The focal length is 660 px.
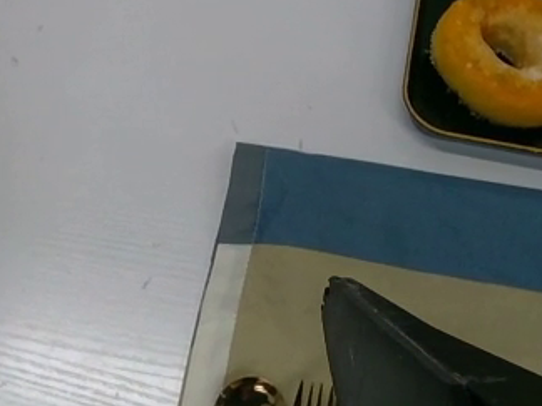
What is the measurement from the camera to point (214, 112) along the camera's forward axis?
44.9 cm

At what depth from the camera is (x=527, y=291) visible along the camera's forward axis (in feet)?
1.326

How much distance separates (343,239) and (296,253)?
1.15 inches

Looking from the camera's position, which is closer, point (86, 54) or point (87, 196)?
point (87, 196)

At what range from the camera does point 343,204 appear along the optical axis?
415 mm

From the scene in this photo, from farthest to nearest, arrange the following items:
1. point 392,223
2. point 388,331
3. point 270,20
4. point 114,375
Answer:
1. point 270,20
2. point 392,223
3. point 114,375
4. point 388,331

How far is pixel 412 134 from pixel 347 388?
1.092 ft

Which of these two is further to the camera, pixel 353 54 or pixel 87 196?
pixel 353 54

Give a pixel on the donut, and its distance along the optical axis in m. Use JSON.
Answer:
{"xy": [509, 54], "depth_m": 0.450}

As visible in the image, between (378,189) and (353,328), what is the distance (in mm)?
293

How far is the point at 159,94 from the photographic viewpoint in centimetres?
45.3

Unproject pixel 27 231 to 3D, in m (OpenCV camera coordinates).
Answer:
(-0.159, 0.019, 0.412)

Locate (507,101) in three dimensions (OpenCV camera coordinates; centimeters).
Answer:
(14.0, -6.1, 42.2)

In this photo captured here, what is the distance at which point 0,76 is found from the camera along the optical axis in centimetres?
45.4

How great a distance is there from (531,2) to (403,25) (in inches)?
3.15

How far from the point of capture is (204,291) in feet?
1.319

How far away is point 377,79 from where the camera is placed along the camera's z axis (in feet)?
1.522

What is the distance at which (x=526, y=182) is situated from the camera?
0.441 m
